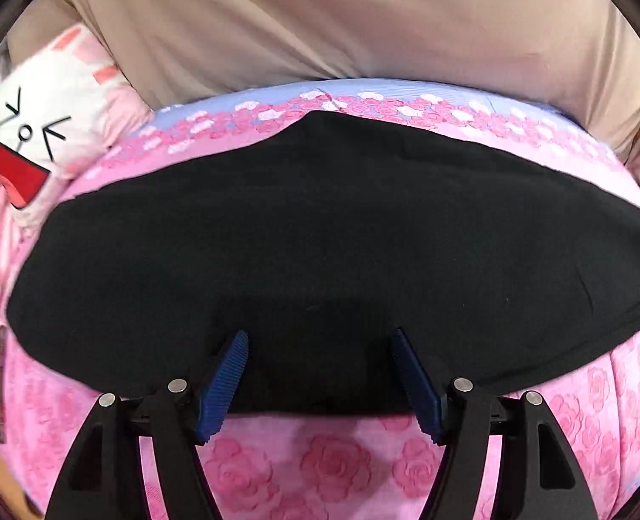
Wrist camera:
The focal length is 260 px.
distance from the bed @ (328, 458) to the black pants @ (319, 245) (millimeters): 120
distance from camera to the bed @ (328, 458) (millimeters): 104
point (399, 220) or point (176, 356) farther away: point (399, 220)
which farther point (446, 121) or the black pants @ (319, 245): point (446, 121)
Euclidean distance point (493, 351) to point (176, 356) (millimeters): 182
lens-to-point (544, 291) distance (millimeters): 130
point (222, 75) depth estimate (millimeters): 392
closest to lens, point (493, 351) or point (453, 189): point (493, 351)
